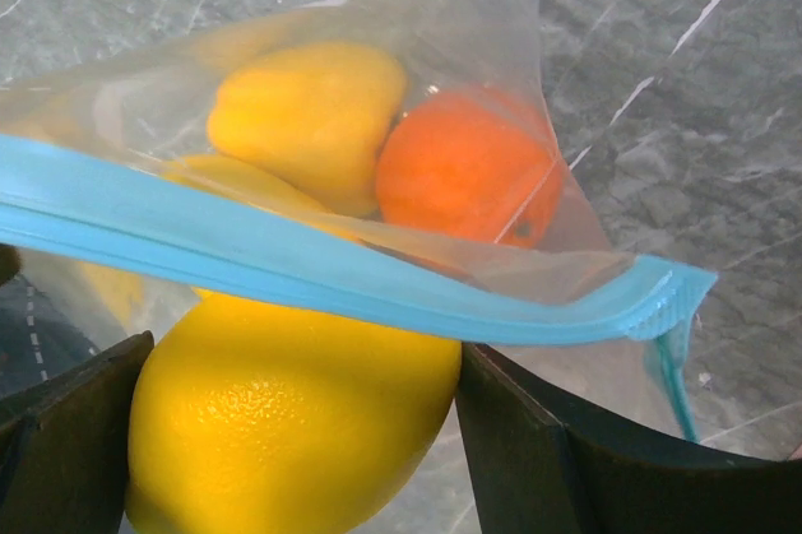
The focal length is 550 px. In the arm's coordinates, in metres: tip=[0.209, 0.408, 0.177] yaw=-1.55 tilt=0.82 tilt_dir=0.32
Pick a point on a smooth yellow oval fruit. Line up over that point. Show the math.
Smooth yellow oval fruit: at (287, 422)
Where the gripper would land: (306, 348)
Gap right in the image ≈ 0.012 m (measured parallel to the ground, though from here the point appears left of the landing spot)
Gap up in the image ≈ -0.004 m
Image right, in the arm's axes = (cos(yaw), sin(yaw)) = (cos(-1.55), sin(-1.55)) = (0.021, -1.000)
Image up, in the arm's axes = (-sin(yaw), cos(yaw)) = (1.000, 0.021)
Move = gap right · image right + gap up · image up = 0.012 · (0.021, -1.000) + (-0.004) · (1.000, 0.021) = (-0.004, -0.012) m
Target = tip + move = (0.209, 0.408) + (-0.004, -0.012) = (0.205, 0.396) m
Distance to move = √((-0.004)² + (-0.012)²) = 0.013 m
Already lined up (within 0.02 m)? 0.013 < 0.02, so yes
